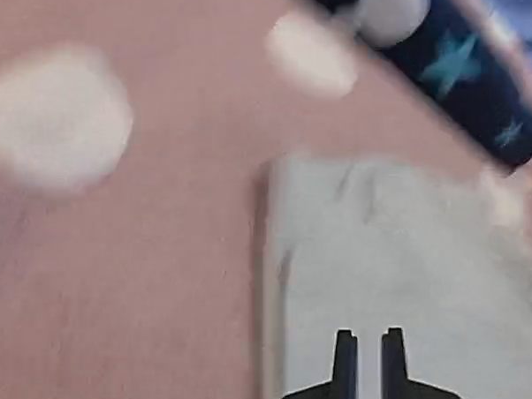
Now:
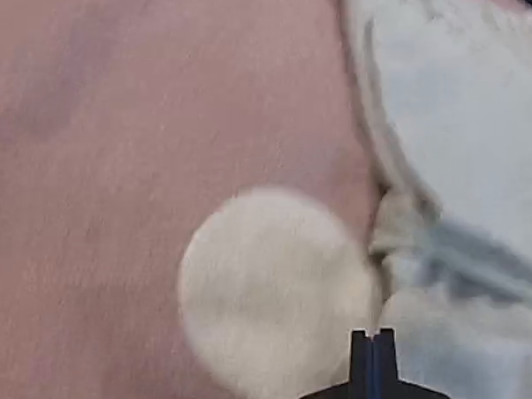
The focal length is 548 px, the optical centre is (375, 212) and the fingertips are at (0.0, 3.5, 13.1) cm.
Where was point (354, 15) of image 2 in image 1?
[274, 235]
